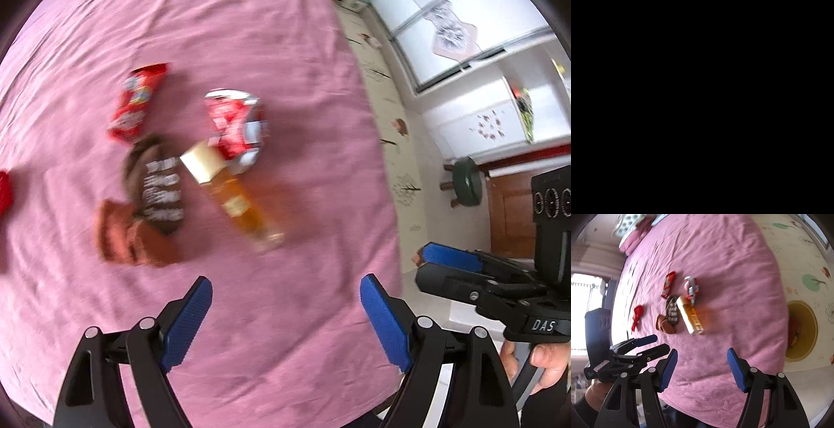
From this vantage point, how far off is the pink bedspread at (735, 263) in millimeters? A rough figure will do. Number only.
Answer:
225
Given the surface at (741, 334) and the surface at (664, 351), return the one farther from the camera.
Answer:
surface at (741, 334)
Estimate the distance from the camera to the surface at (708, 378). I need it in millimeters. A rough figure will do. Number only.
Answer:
244
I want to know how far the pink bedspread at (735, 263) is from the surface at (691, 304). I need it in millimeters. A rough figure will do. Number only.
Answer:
169
